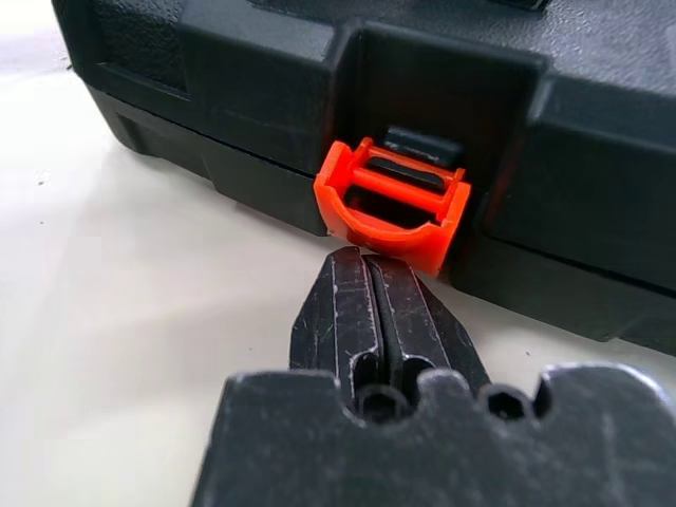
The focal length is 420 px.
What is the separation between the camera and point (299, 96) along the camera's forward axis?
8.2cm

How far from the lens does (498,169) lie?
0.080 meters

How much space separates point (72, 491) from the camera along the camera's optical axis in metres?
0.083

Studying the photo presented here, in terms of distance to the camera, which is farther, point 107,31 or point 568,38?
point 107,31

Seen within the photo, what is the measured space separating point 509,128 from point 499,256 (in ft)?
0.090

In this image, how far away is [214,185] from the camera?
0.421ft

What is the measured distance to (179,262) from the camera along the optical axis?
118mm

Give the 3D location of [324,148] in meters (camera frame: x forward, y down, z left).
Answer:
(0.089, -0.022, 0.002)

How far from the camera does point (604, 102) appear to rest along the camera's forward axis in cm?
6.6

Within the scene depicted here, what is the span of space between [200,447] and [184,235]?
61 millimetres

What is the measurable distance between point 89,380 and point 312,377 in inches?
2.85

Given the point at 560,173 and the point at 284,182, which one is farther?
the point at 284,182

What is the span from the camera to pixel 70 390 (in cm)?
9.5

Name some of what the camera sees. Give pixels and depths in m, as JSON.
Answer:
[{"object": "orange latch", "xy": [394, 207], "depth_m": 0.086}]

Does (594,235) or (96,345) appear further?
(96,345)

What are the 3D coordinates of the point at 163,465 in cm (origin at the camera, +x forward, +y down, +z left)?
(8.6, 4.5, 3.6)

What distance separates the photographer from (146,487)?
8.4cm
